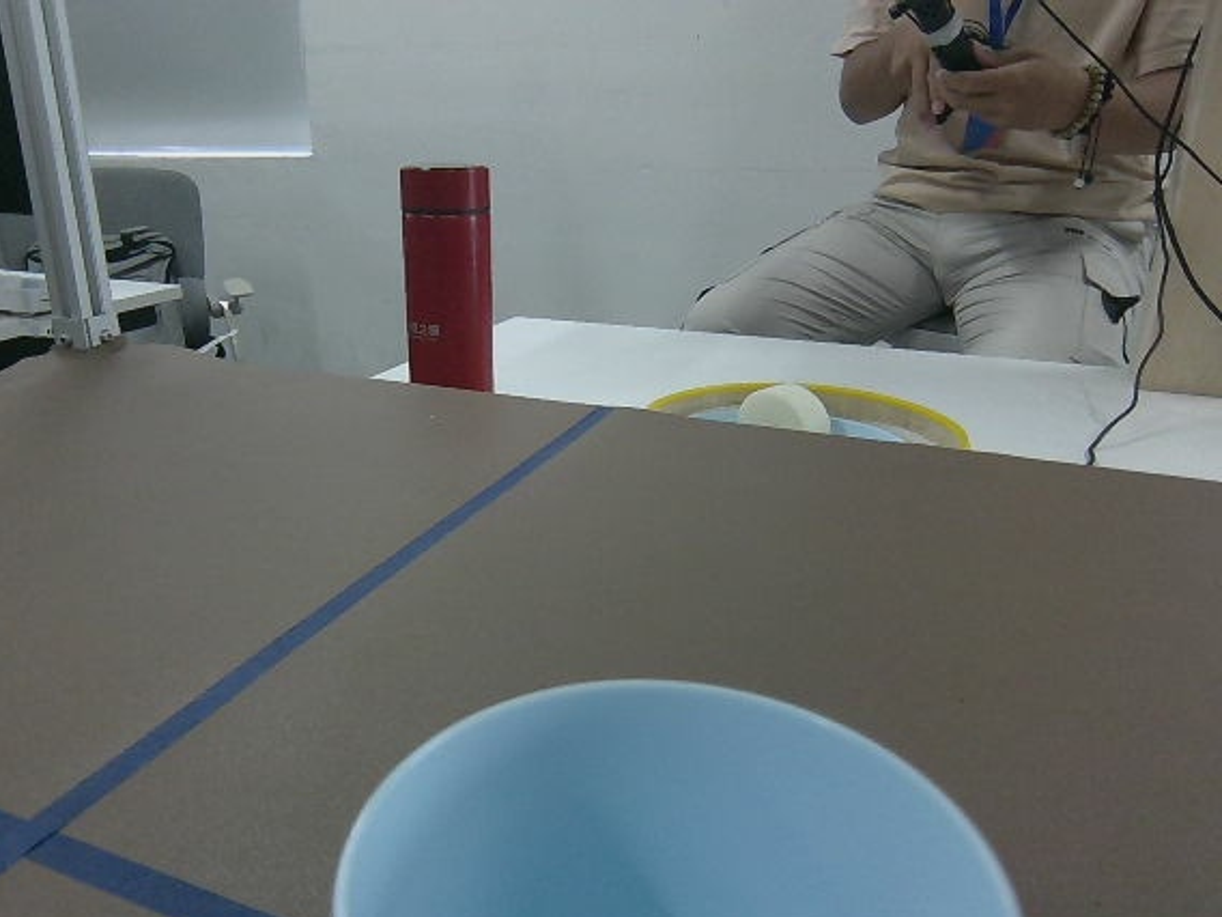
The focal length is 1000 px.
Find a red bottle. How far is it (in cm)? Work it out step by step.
Pixel: (444, 203)
Edge pixels: (405, 280), (489, 278)
Size in the image = sqrt((489 - 405)**2 + (280 - 278)**2) = 84 px
True size ~ 6.0 cm
Distance = focal length * true size / size in the image = 1000 * 6.0 / 84 = 71.4 cm
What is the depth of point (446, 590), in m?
0.37
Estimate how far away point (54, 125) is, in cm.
64.5
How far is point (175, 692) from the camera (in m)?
0.31
